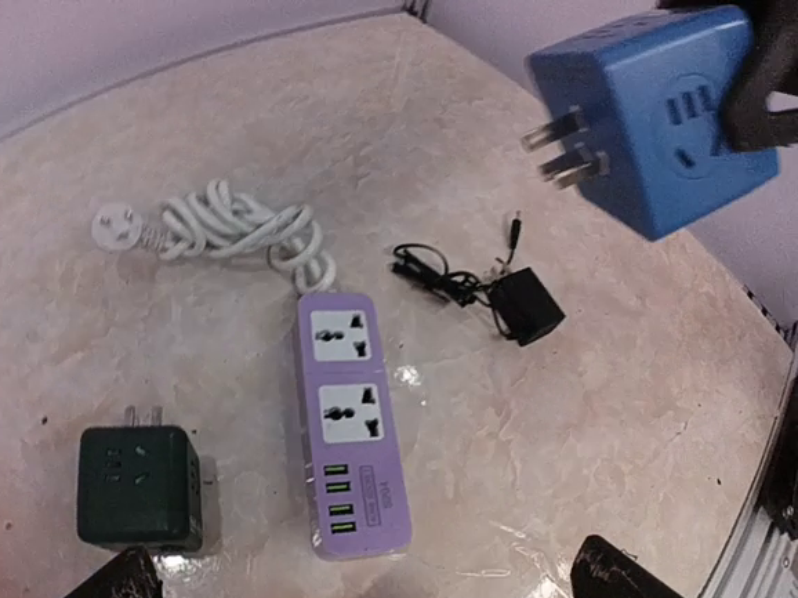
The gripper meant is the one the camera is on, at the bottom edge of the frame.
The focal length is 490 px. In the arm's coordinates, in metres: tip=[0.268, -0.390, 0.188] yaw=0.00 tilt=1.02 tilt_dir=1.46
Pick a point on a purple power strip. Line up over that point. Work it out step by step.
Purple power strip: at (351, 445)
Where the gripper would land: (308, 591)
Error right in the picture ≈ 0.020 m
Error up in the picture ≈ 0.078 m
Picture right, in the arm's axes = (cos(yaw), sin(yaw)) = (cos(0.00), sin(0.00)) = (1.000, 0.000)
Picture up, in the arm's axes = (-sin(yaw), cos(yaw)) = (0.000, 1.000)
Move = error right * picture right + error up * picture up = 0.020 * (1.000, 0.000) + 0.078 * (0.000, 1.000) = (0.020, 0.078) m
New position = tip + move = (0.268, -0.390) + (0.020, 0.078) = (0.288, -0.312) m
Length of the move = sqrt(0.020^2 + 0.078^2) = 0.081 m
Lined up already (within 0.02 m)? 0.081 >= 0.02, so no
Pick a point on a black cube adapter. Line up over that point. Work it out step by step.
Black cube adapter: at (526, 307)
Where the gripper would land: (308, 591)
Error right in the picture ≈ 0.150 m
Error up in the picture ≈ 0.184 m
Picture right, in the arm's axes = (cos(yaw), sin(yaw)) = (cos(0.00), sin(0.00)) = (1.000, 0.000)
Picture up, in the arm's axes = (-sin(yaw), cos(yaw)) = (0.000, 1.000)
Move = error right * picture right + error up * picture up = 0.150 * (1.000, 0.000) + 0.184 * (0.000, 1.000) = (0.150, 0.184) m
New position = tip + move = (0.268, -0.390) + (0.150, 0.184) = (0.418, -0.206) m
Length of the move = sqrt(0.150^2 + 0.184^2) = 0.237 m
Lined up already (within 0.02 m)? 0.237 >= 0.02, so no
